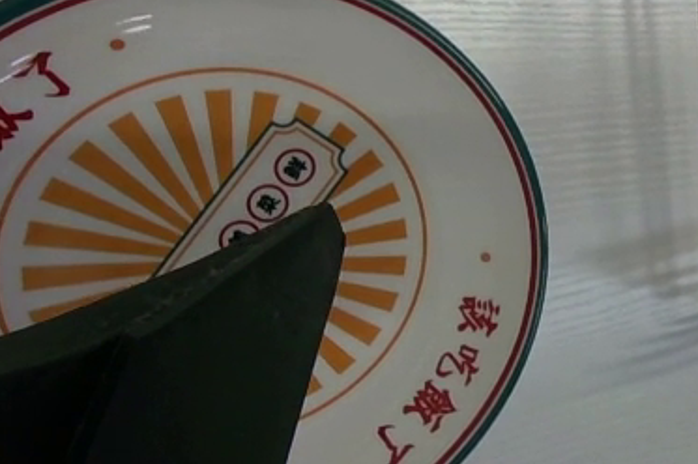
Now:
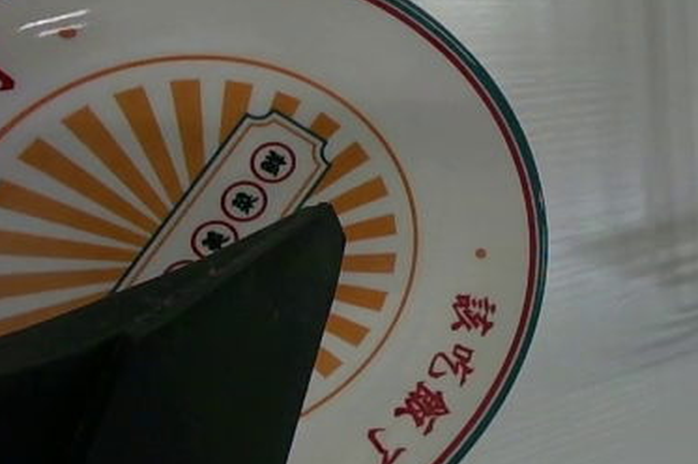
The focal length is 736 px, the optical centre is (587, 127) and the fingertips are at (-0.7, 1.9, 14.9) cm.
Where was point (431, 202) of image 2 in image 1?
[439, 208]
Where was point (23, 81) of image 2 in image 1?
[77, 88]
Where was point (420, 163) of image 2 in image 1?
[429, 171]
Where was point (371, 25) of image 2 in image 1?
[384, 40]
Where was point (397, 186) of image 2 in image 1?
[408, 192]
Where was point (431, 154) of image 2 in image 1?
[439, 162]
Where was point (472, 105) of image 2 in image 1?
[477, 115]
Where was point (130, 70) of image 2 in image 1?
[170, 80]
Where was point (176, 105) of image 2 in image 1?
[210, 113]
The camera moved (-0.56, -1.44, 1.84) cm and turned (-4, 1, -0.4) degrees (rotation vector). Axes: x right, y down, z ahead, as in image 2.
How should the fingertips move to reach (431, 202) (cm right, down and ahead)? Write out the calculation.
In image 1: (439, 208)
Lens distortion: small
Corrected for the turn = (439, 208) rotated by (4, -1, 0.4) degrees = (426, 155)
Shift in y = 155 - 202 = -47 px
Pixels from centre = 155 - 127 = 28 px
Depth = (focal length × move down - pixels from centre × move ahead) / shift = (736 × (-1.44) - 28 × 1.84) / (-47) = (-1059.84 - 51.52) / (-47) = -1111.36 / (-47) = 23.6 cm
Right of the camera = (x - centre x) × depth / focal length = (431 - 587) × 23.6 / 736 = -5.0 cm
Down from the camera = (y - centre y) × depth / focal length = (202 - 127) × 23.6 / 736 = 2.4 cm
Offset = (right, down, depth) - fingertips = (-5.0, 2.4, 23.6) - (-0.7, 1.9, 14.9) = (-4.3, 0.5, 8.7) cm
Between the fingers? no
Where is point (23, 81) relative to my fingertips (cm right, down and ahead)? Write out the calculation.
In image 1: (77, 88)
Lens distortion: small
Corrected for the turn = (77, 88) rotated by (4, -1, 0.4) degrees = (55, 32)
Shift in y = 32 - 81 = -49 px
Pixels from centre = 32 - 127 = -95 px
Depth = (focal length × move down - pixels from centre × move ahead) / shift = (736 × (-1.44) - (-95) × 1.84) / (-49) = (-1059.84 - (-174.8)) / (-49) = -885.04 / (-49) = 18.1 cm
Right of the camera ≈ -14.1 cm
Down from the camera ≈ -1.2 cm
Offset = (right, down, depth) - fingertips = (-14.1, -1.2, 18.1) - (-0.7, 1.9, 14.9) = (-13.4, -3.1, 3.2) cm
Between the fingers? no
